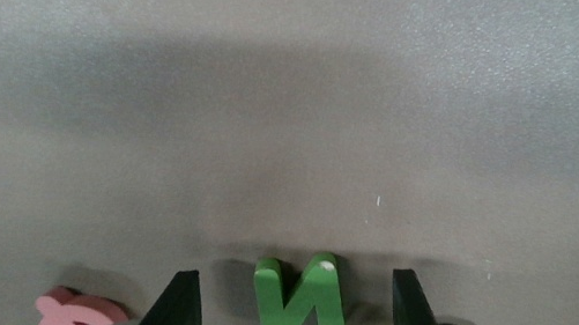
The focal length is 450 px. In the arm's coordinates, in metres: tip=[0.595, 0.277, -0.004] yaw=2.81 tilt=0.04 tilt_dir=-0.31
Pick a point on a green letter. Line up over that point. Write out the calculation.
Green letter: pixel (282, 312)
Where the gripper would land: (295, 287)
Gap right in the picture: about -0.004 m
Gap up in the picture: about -0.004 m
Picture right, in the arm's axes = (cos(yaw), sin(yaw)) = (cos(2.81), sin(2.81)) = (-0.946, 0.326)
Picture up, in the arm's axes = (-sin(yaw), cos(yaw)) = (-0.326, -0.946)
Move = gap right * picture right + gap up * picture up = -0.004 * (-0.946, 0.326) + (-0.004) * (-0.326, -0.946) = (0.005, 0.002) m
Goal = tip + move = (0.595, 0.277) + (0.005, 0.002) = (0.600, 0.279) m
Length of the move = sqrt(0.005^2 + 0.002^2) = 0.005 m
Lined up before the move (within 0.02 m)? 0.005 < 0.02, so yes
